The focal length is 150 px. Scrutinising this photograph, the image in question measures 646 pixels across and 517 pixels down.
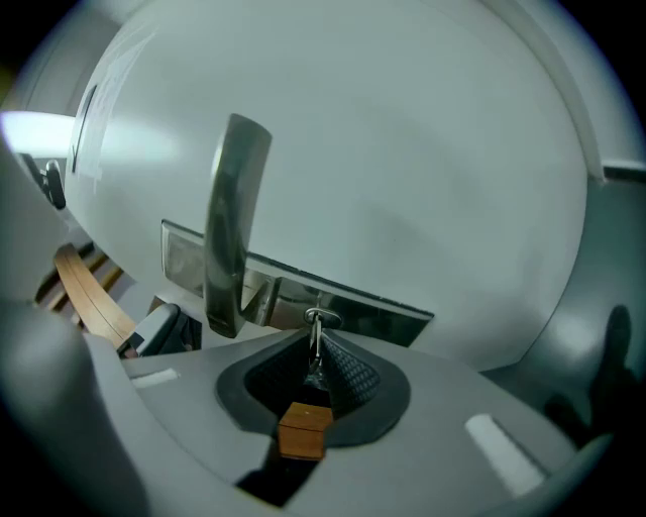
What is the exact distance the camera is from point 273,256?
13.0cm

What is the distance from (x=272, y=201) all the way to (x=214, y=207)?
0.204ft

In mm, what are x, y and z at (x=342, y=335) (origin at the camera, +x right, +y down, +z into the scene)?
(13, 52, 94)

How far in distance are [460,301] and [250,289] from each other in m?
0.23

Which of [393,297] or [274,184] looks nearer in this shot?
[274,184]

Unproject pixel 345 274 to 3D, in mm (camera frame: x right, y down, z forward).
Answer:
(20, 15, 134)

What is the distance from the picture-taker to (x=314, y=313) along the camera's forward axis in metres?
0.15

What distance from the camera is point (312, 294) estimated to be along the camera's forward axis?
137mm

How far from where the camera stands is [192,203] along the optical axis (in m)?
0.12

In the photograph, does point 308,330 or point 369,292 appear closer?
point 308,330

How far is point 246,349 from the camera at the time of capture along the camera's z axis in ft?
0.23

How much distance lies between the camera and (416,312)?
0.14 m

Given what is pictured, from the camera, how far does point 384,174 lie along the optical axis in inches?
4.19

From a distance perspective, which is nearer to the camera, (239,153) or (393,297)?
(239,153)

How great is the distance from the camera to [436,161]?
0.327 ft

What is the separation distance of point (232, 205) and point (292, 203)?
6.0 cm

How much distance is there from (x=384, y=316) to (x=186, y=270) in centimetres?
21.5
